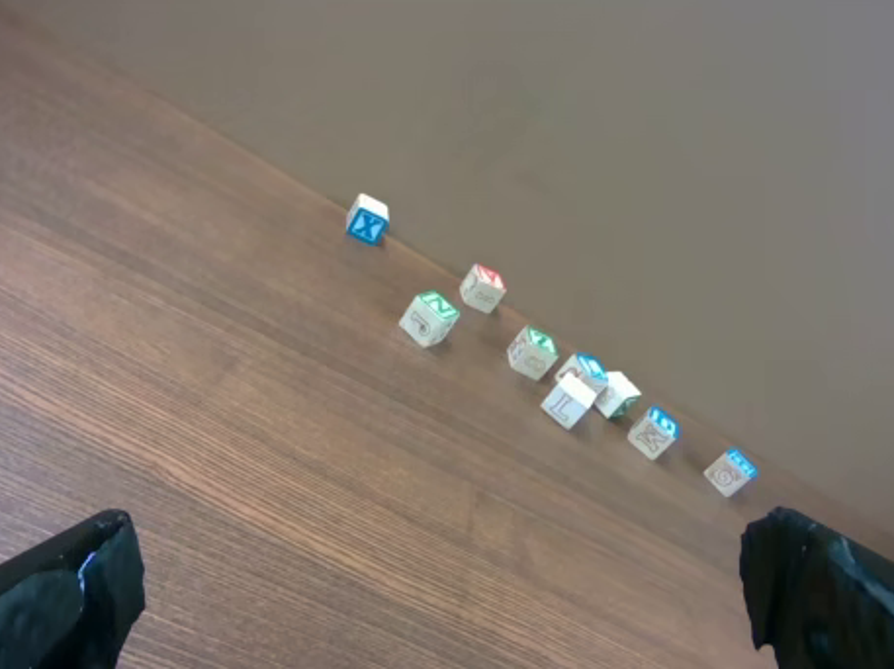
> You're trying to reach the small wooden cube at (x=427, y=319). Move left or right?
Confirmed: left.
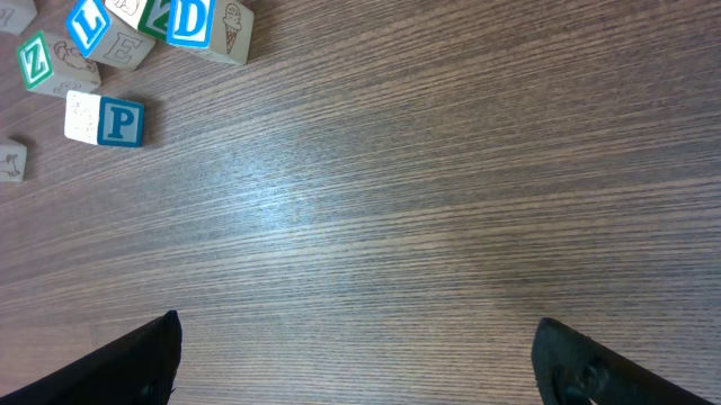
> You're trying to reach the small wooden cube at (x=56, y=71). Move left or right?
Confirmed: left.
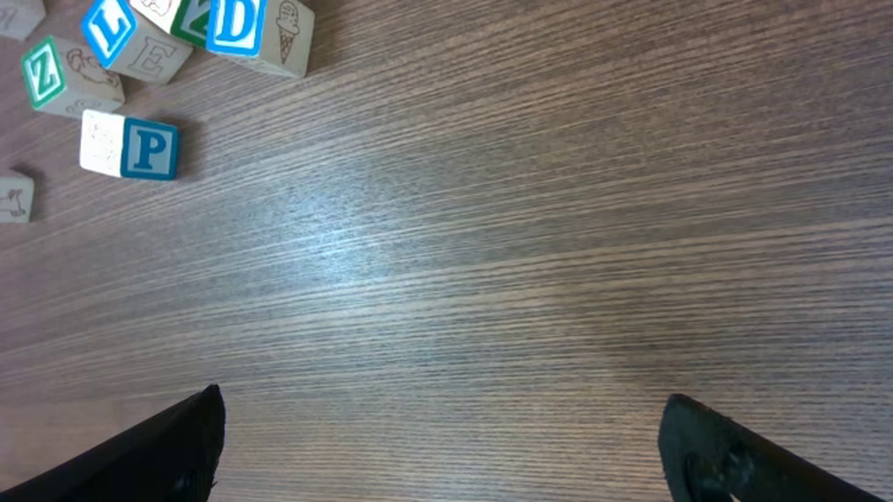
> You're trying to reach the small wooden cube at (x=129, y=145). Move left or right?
Confirmed: left.
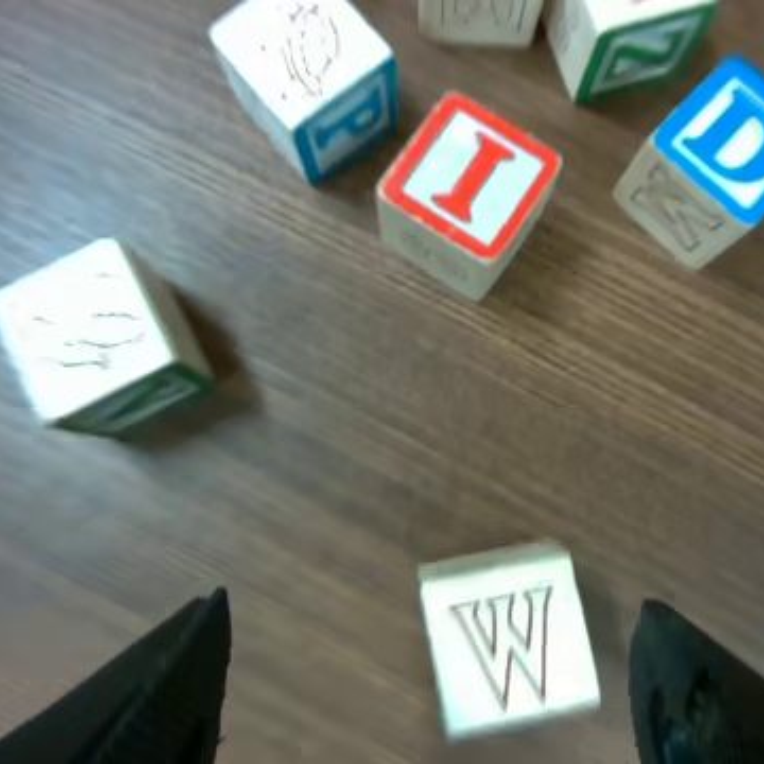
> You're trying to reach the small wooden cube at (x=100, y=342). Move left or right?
Confirmed: left.
